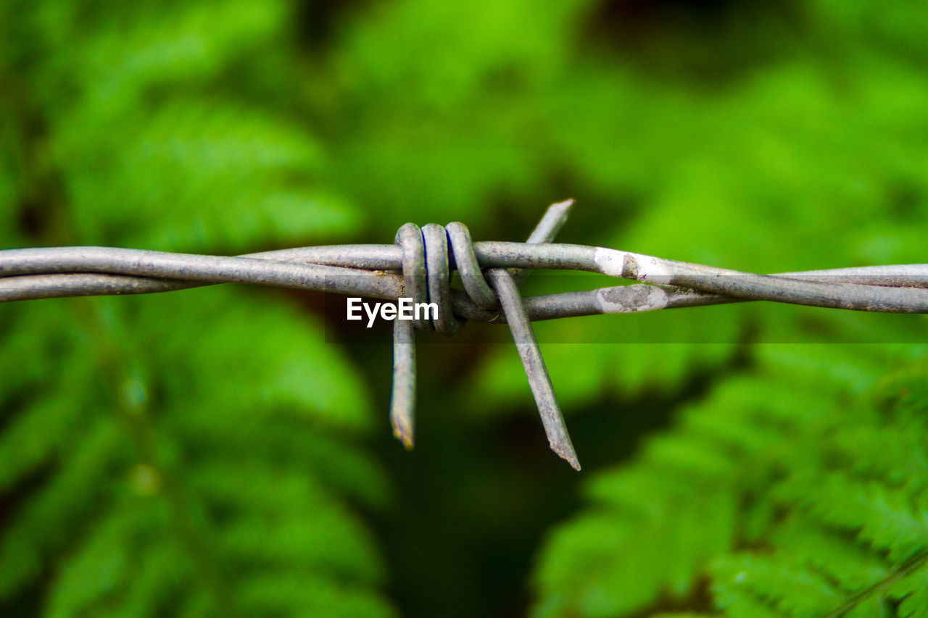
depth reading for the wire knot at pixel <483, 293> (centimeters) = 8
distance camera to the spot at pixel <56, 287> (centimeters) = 8
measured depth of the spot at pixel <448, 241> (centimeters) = 8
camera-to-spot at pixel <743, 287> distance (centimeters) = 8
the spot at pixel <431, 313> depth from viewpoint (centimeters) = 8
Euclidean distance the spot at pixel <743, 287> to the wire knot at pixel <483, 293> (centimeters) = 2
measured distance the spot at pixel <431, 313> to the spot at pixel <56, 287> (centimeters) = 4
